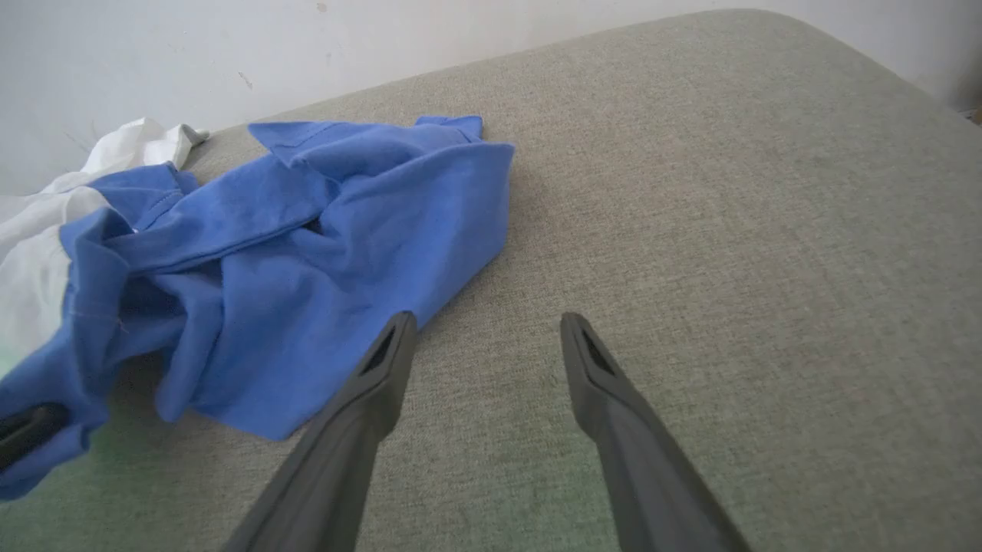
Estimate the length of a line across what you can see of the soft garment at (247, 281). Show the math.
True span ≈ 11.3 cm
Edge pixels: (224, 175), (282, 437)
Span in pixels = √((282 - 224)² + (437 - 175)²) = 268 px
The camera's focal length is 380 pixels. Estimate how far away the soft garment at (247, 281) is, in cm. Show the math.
Distance from the camera = focal length × true span / span in pixels = 380 × 11.3 / 268 = 16.0 cm
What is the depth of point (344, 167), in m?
0.15
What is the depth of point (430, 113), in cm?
27.7
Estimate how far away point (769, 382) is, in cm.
12.8
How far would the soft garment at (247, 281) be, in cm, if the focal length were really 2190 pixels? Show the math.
Distance from the camera = focal length × true span / span in pixels = 2190 × 11.3 / 268 = 92.3 cm
